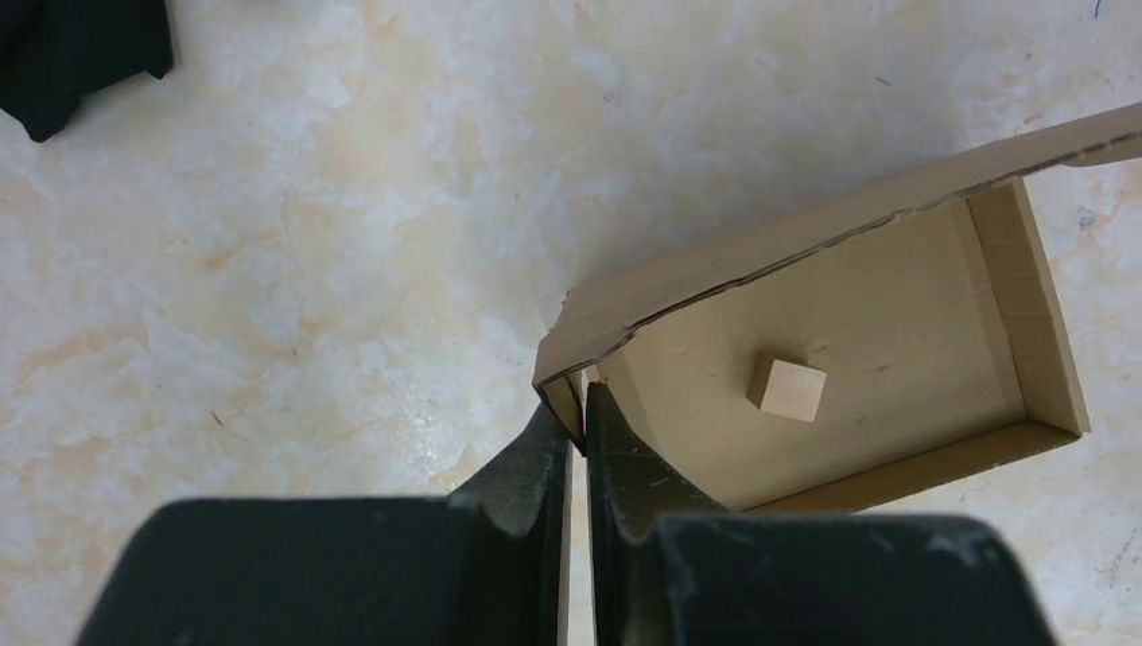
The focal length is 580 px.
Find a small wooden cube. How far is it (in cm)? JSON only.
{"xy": [787, 386], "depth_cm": 26.7}
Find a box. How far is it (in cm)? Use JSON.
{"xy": [886, 285], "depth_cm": 27.4}
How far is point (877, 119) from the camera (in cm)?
27.2
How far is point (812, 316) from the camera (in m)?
0.277
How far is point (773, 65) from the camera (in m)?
0.271
